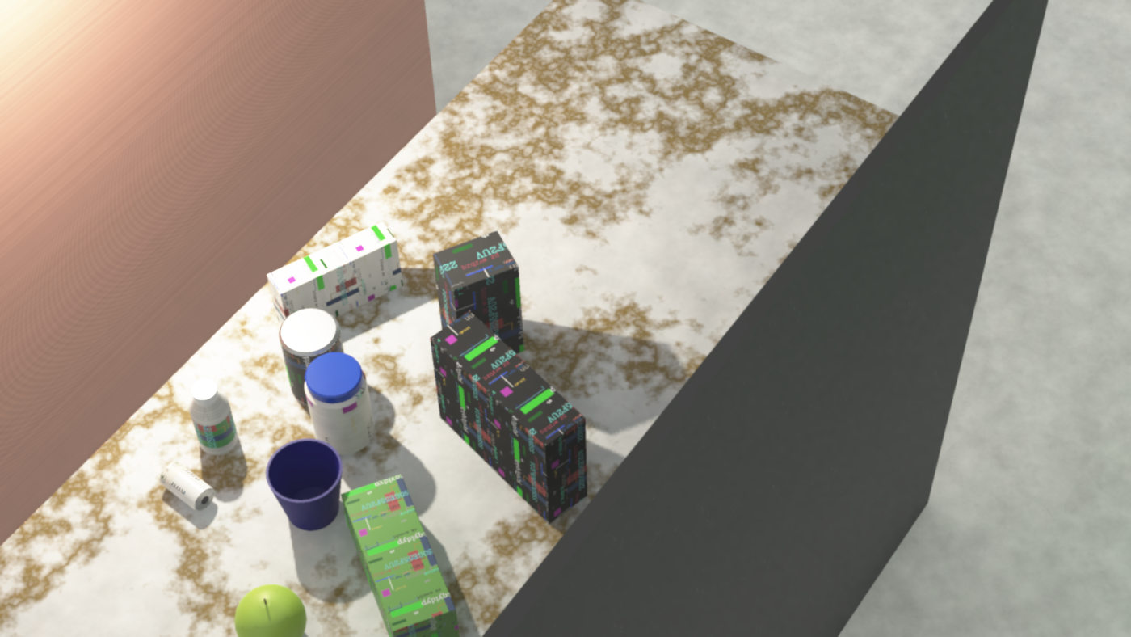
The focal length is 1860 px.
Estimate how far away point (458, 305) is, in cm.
225.0
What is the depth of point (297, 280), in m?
2.339
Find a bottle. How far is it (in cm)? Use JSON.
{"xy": [212, 418], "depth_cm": 223.2}
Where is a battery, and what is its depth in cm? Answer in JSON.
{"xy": [187, 486], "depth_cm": 222.3}
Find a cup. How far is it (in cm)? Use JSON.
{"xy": [306, 482], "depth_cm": 224.4}
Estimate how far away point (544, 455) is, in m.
2.105
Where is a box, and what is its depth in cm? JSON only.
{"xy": [399, 561], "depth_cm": 211.1}
